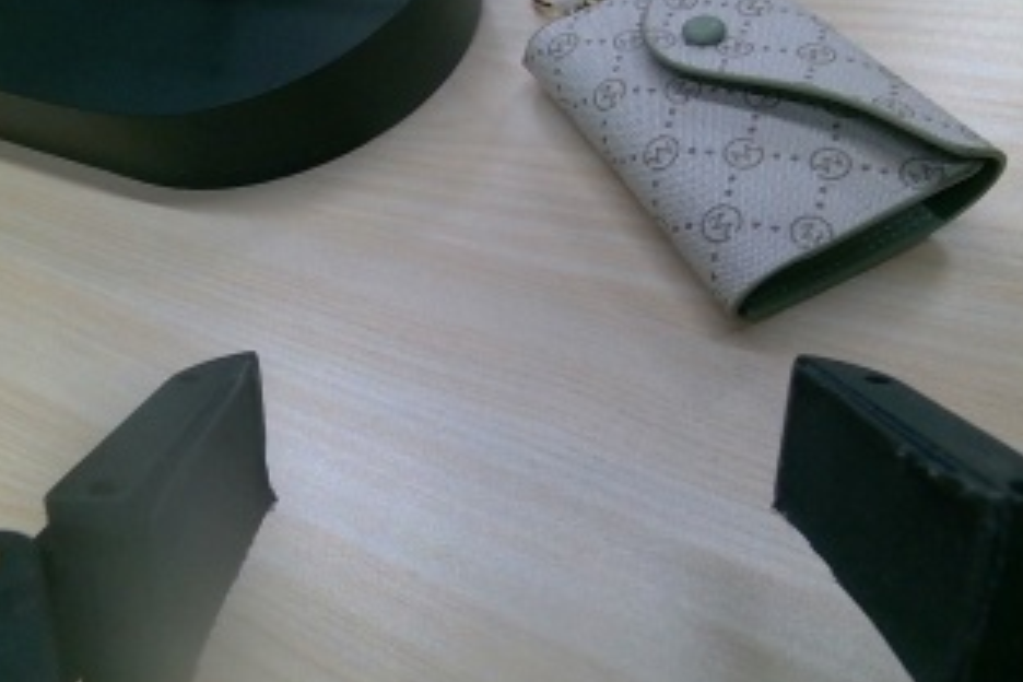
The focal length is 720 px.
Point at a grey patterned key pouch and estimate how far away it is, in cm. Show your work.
Pixel: (765, 119)
Edges: (644, 202), (843, 37)
Size in the image = sqrt((843 - 644)^2 + (202 - 37)^2) = 259 px
True size: about 6.0 cm
Distance from the camera = focal length * true size / size in the image = 720 * 6.0 / 259 = 16.7 cm
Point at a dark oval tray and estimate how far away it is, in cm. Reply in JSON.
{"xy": [175, 132], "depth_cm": 19.8}
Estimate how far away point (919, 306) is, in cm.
15.4
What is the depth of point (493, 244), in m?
0.185
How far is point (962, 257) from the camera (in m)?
0.158
